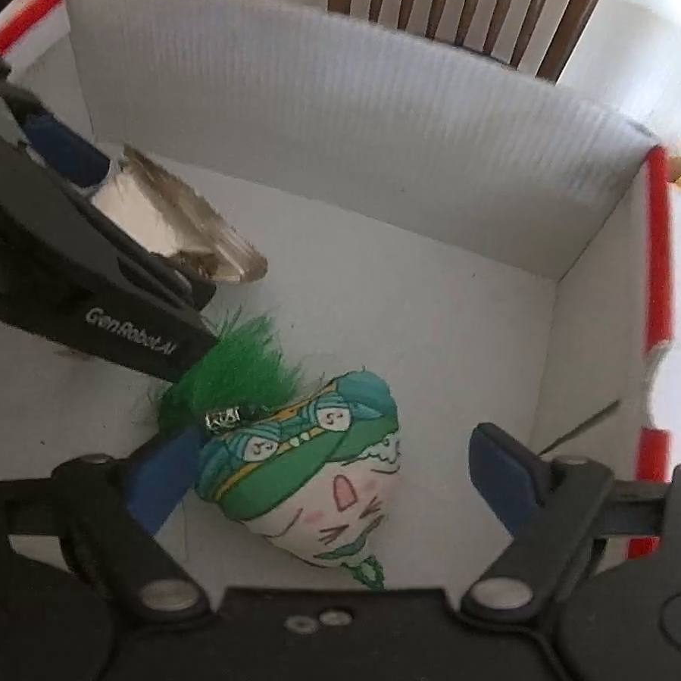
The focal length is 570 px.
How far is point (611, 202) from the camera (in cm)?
22.6
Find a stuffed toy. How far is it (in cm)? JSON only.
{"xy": [326, 481], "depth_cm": 18.5}
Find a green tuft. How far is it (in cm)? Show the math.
Location: (240, 372)
Endpoints: (157, 417), (280, 347)
Size in the image = √((280 - 157)² + (417 - 347)²) = 142 px
Physical size ≈ 6.2 cm
Distance = focal length · physical size / size in the image = 570 · 6.2 / 142 = 24.9 cm
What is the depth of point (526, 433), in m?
0.24
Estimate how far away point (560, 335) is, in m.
0.25
